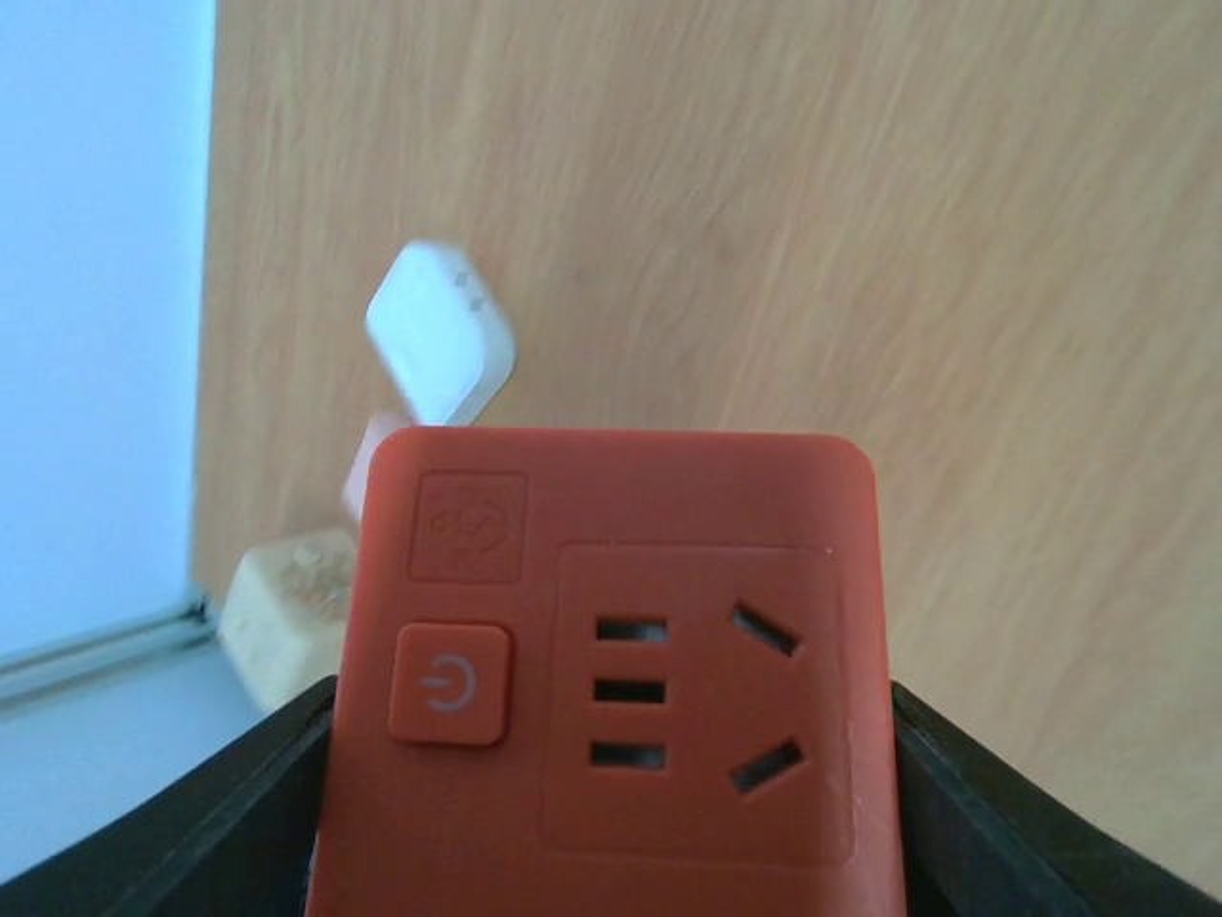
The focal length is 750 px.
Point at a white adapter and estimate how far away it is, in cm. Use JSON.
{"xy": [434, 323], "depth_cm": 28.3}
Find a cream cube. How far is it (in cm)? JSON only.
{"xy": [281, 629], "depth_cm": 31.4}
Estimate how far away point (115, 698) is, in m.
0.49
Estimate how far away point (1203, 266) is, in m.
0.15
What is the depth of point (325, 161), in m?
0.34
